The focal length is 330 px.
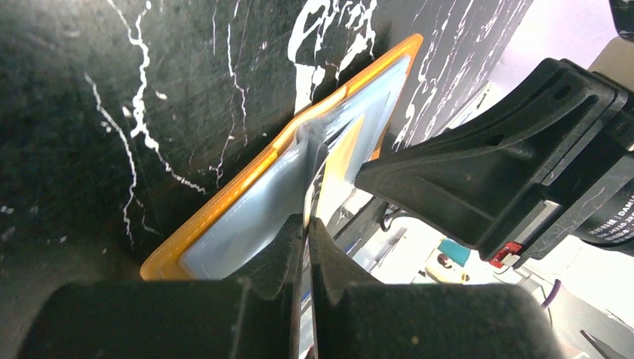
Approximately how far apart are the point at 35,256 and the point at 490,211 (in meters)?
0.195

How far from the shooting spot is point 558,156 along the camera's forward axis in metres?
0.155

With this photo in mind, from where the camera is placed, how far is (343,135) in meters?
0.138

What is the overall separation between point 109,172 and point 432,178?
0.537 ft

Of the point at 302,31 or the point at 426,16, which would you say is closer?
the point at 302,31

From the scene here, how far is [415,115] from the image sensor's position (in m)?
0.291

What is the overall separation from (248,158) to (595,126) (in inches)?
5.94

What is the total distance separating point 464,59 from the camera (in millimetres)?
321

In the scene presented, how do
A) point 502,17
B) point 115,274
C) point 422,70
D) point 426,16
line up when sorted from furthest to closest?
1. point 502,17
2. point 422,70
3. point 426,16
4. point 115,274

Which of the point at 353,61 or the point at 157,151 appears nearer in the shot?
the point at 157,151

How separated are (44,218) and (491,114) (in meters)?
0.197

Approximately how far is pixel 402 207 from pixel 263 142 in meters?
0.118

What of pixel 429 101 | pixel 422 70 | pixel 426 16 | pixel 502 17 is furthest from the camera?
pixel 502 17

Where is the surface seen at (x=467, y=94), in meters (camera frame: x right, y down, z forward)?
(0.218, -0.123, 0.475)

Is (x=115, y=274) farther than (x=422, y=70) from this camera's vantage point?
No

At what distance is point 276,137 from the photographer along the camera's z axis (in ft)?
0.389

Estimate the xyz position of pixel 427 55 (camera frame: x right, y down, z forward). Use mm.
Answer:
(74, -83, 219)

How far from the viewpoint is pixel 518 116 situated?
0.542 ft

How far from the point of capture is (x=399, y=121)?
0.257m

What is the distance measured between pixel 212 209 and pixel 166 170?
0.021 metres

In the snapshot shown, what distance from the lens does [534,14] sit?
525 mm

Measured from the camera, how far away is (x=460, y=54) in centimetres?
29.6

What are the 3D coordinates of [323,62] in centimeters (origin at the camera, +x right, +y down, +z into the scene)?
(0.2, -4.4, 12.1)
